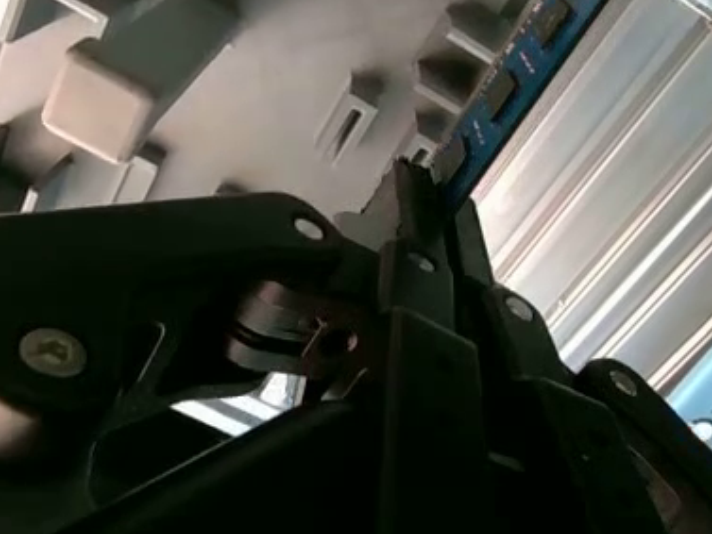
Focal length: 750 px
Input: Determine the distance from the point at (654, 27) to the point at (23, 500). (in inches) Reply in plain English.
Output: The actual distance between the point at (654, 27) and the point at (23, 500) is close to 13 inches.
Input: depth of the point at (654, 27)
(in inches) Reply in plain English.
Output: The point at (654, 27) appears at a camera distance of 13 inches.
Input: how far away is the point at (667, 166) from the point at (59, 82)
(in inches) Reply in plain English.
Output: The real-world distance between the point at (59, 82) and the point at (667, 166) is approximately 11 inches.
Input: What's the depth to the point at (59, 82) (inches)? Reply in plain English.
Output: The camera is separated from the point at (59, 82) by 9 inches.
